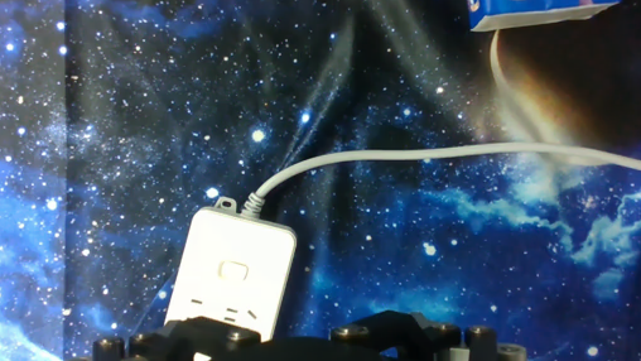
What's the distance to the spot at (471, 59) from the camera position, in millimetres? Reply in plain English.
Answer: It's about 419mm away.
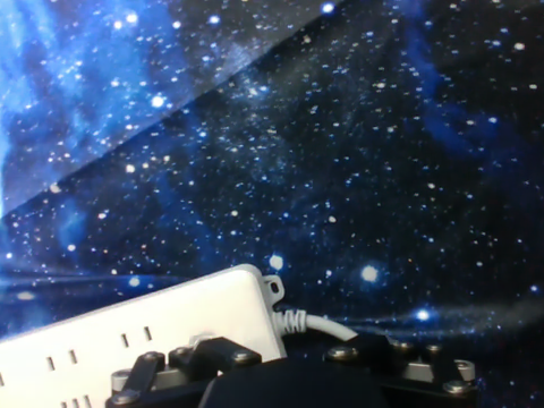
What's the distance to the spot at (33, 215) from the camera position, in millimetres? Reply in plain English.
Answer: It's about 308mm away.
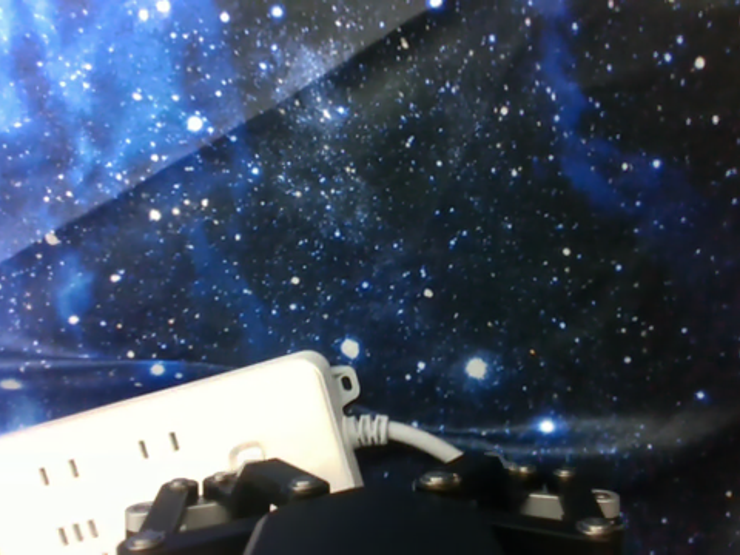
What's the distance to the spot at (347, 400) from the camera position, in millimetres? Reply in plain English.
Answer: It's about 290mm away.
